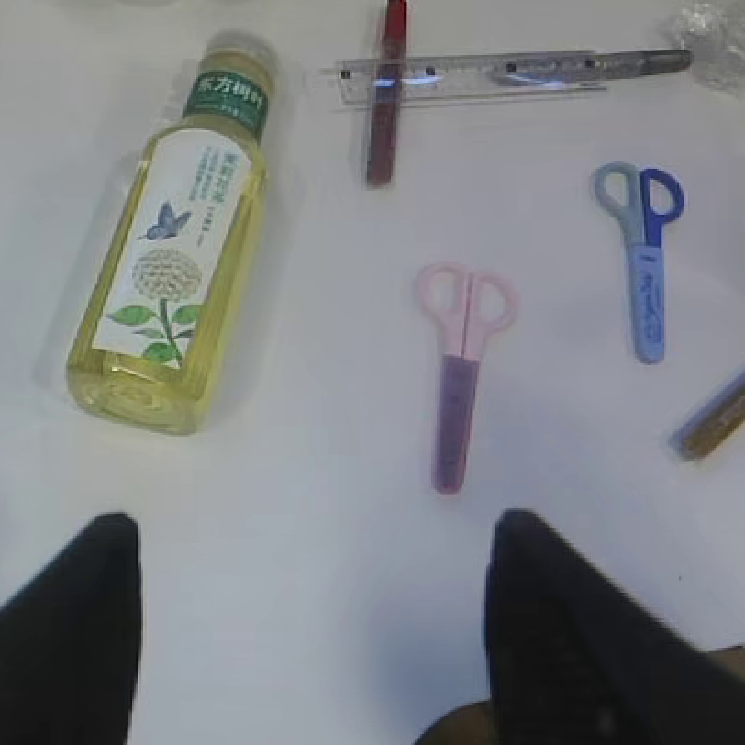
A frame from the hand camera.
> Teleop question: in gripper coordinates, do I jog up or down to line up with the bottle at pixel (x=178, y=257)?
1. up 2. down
2. down
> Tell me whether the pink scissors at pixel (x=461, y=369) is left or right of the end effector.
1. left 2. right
2. right
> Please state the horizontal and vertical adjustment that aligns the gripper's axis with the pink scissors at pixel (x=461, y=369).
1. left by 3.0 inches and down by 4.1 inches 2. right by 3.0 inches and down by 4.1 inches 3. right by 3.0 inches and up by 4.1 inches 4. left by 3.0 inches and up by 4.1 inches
2. right by 3.0 inches and down by 4.1 inches
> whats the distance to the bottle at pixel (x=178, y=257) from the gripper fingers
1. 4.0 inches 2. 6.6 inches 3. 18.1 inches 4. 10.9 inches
4. 10.9 inches
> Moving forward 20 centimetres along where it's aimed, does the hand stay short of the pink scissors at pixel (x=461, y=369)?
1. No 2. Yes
2. Yes
